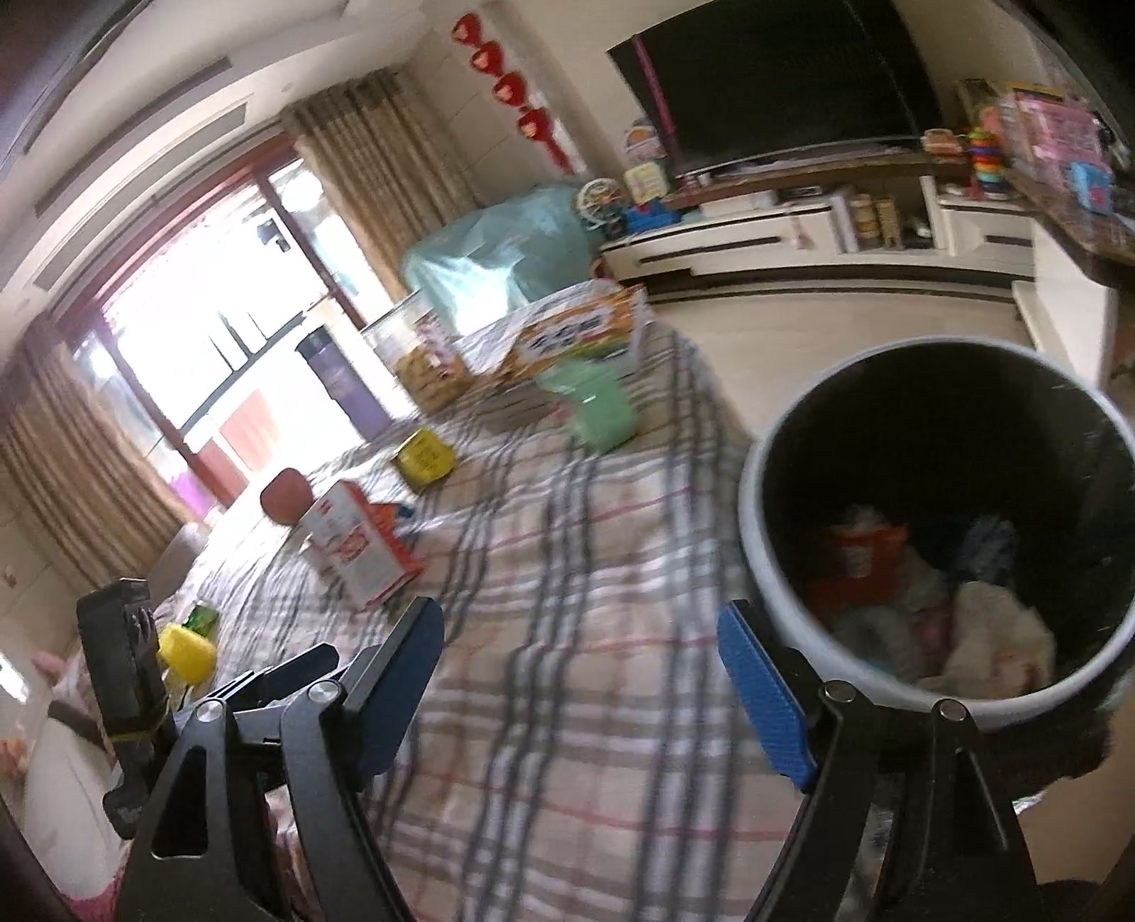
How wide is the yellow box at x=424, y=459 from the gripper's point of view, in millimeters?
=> Maybe 51mm.
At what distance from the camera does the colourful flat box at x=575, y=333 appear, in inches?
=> I'd estimate 17.0in.
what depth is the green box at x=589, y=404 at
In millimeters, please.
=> Somewhere near 271mm.
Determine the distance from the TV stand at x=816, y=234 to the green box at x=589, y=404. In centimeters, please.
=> My estimate is 151.0cm.
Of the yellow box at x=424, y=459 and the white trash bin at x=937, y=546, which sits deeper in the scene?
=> The yellow box, it's more distant.
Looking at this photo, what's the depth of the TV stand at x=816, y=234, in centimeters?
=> Close to 119.0cm.
